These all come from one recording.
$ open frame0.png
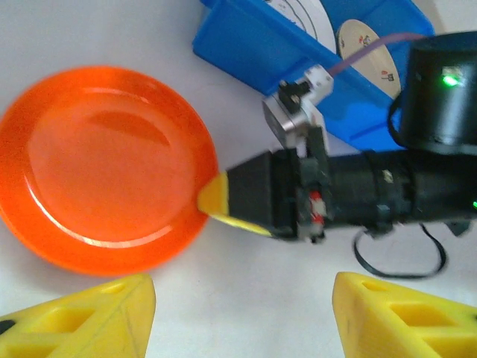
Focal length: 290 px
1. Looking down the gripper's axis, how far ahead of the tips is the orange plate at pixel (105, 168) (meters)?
0.133 meters
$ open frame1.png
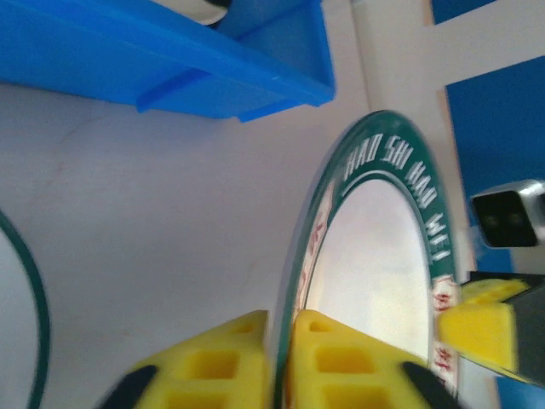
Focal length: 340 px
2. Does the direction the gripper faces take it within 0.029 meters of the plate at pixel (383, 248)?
no
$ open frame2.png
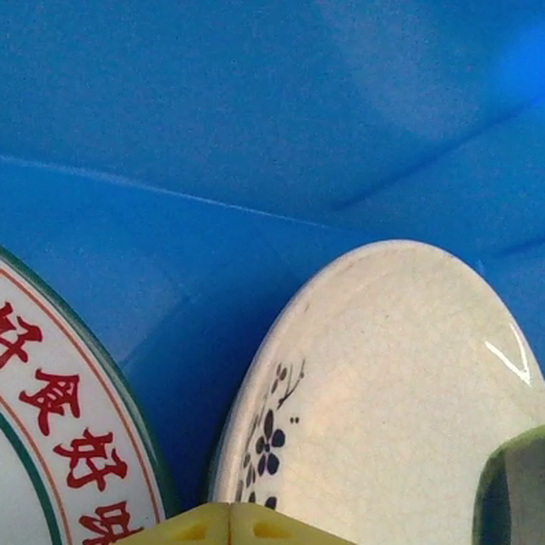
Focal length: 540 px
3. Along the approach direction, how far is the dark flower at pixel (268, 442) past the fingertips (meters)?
0.037 meters
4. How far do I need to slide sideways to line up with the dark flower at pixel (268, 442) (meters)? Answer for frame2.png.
right: 0.010 meters
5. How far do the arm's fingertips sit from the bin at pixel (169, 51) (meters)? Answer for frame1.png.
0.105 meters
